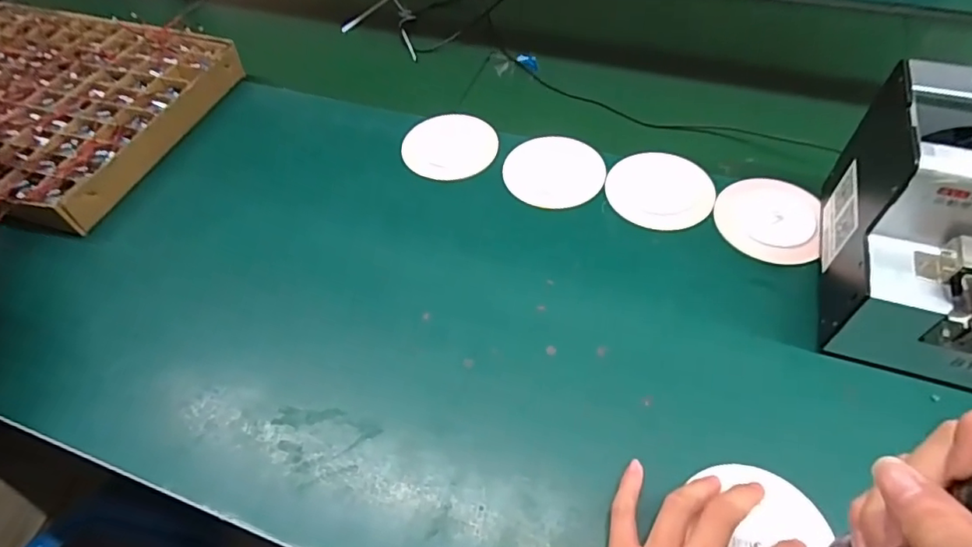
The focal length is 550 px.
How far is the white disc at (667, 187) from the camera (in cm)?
53.1
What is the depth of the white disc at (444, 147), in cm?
58.6
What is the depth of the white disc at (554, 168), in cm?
55.5
